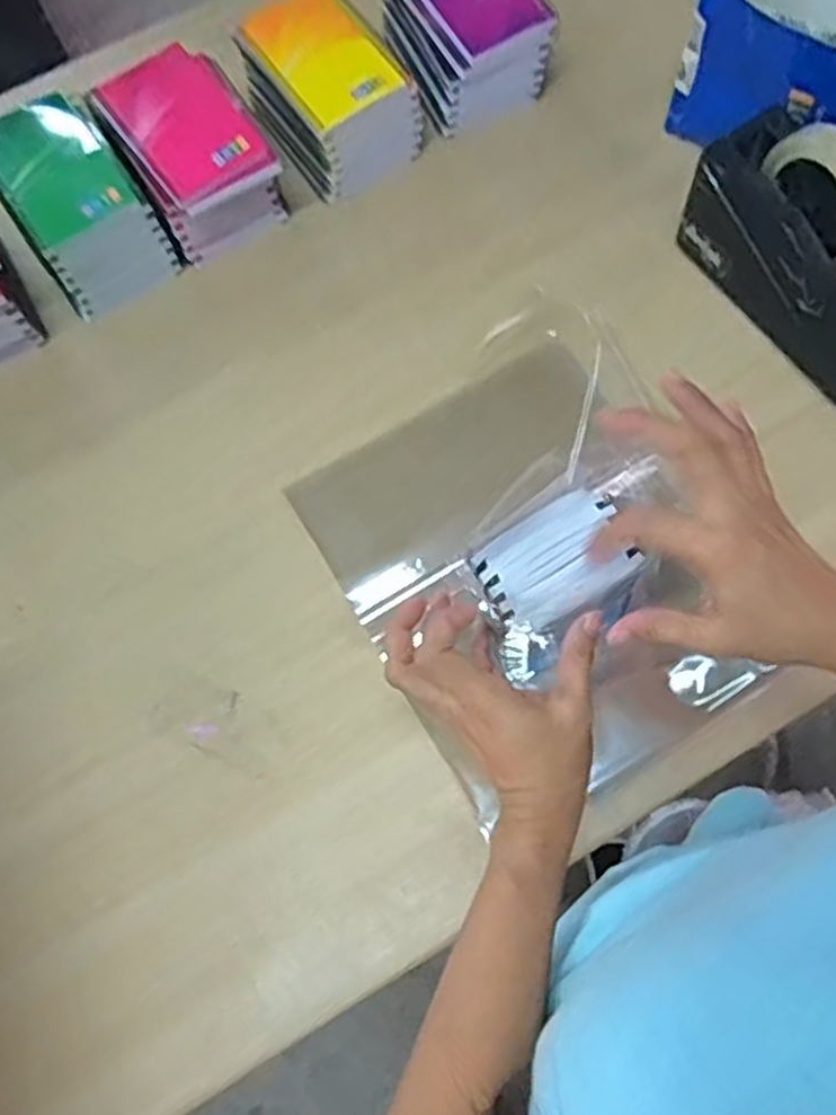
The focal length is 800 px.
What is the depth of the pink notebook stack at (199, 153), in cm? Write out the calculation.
Edges: (142, 61), (251, 238)
Real span ≈ 16.7 cm
Span in the image = √((251 - 142)² + (238 - 61)²) = 208 px
Depth = focal length × real span / span in the image = 800 × 16.7 / 208 = 64.2 cm
